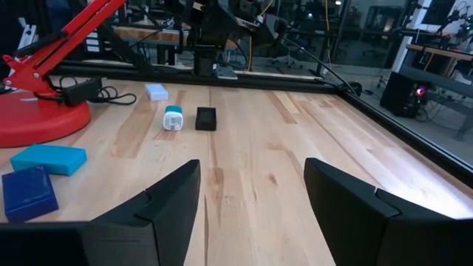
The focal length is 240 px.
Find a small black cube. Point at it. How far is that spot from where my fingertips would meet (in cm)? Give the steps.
Where the fingertips would meet: pixel (259, 172), depth ~ 10.9 cm
Small black cube: pixel (205, 120), depth ~ 39.5 cm
Ahead = object depth - fingertip depth = 39.5 - 10.9 = 28.6 cm
Right of the fingertips ~ -6.0 cm
Down from the fingertips ~ -3.5 cm
Total distance = sqrt(ahead**2 + right**2 + down**2) = sqrt(28.6**2 + (-6.0)**2 + (-3.5)**2) = 29.4 cm
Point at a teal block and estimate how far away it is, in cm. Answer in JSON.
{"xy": [63, 159], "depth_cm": 26.6}
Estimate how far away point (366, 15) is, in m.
3.807
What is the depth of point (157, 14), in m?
1.486
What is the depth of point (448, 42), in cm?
287.2
